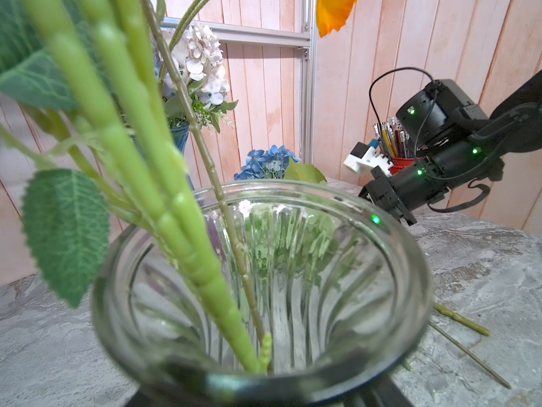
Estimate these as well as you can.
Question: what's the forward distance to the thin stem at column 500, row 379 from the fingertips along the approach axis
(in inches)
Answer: Approximately 2.6 inches.

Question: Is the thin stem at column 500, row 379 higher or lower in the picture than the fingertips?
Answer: In the picture, the thin stem at column 500, row 379 appears lower than the fingertips.

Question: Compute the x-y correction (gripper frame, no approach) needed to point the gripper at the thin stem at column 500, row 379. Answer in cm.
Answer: In the gripper's own frame, pointing the fingers straight at the thin stem at column 500, row 379 calls for a shift of 22.9 centimeters to the right and 15.1 centimeters down.

